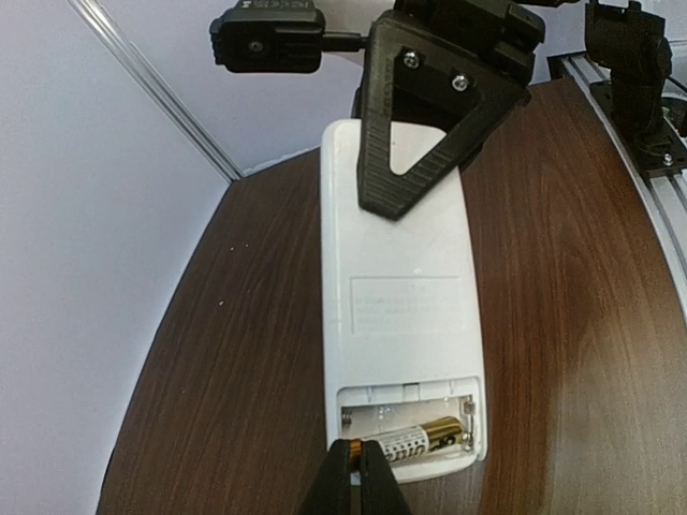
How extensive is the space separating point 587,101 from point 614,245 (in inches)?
9.84

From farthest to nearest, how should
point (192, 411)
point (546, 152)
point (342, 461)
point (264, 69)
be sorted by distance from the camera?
point (192, 411) > point (546, 152) > point (264, 69) > point (342, 461)

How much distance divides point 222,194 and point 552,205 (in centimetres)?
69.2

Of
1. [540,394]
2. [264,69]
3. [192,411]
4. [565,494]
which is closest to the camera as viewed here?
[264,69]

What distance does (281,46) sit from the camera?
146mm

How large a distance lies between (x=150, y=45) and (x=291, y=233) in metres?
0.525

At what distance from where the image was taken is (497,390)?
0.254 m

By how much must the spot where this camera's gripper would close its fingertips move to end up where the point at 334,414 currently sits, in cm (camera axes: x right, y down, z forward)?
(-0.7, -0.8, 1.1)

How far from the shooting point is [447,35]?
0.123 m

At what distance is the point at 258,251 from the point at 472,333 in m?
0.462

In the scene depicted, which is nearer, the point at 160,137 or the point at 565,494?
the point at 565,494

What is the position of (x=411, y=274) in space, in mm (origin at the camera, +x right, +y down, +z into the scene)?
(19, 2, 117)

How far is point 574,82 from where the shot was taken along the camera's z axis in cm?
41.5

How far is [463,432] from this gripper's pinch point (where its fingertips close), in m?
0.040

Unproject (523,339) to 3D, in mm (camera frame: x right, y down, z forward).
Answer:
(138, 58, 267)

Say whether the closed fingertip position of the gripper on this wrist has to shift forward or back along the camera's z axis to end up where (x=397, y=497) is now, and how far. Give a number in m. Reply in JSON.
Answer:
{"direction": "back", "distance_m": 0.029}

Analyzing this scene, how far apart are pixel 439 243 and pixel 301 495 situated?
270 mm

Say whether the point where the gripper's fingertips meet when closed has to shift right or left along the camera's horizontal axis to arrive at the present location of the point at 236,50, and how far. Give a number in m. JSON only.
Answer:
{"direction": "left", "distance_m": 0.057}

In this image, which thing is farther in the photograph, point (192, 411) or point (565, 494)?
point (192, 411)

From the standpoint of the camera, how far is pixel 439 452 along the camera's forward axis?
0.109m

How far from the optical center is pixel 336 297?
11.2 cm

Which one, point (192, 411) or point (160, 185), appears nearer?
point (192, 411)

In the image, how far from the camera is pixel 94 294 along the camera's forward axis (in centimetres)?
49.6

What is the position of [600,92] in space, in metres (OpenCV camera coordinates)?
(0.331, -0.235, 0.365)

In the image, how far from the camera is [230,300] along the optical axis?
0.495m

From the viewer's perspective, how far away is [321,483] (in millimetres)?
69

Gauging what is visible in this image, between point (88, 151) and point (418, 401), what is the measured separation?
0.685m
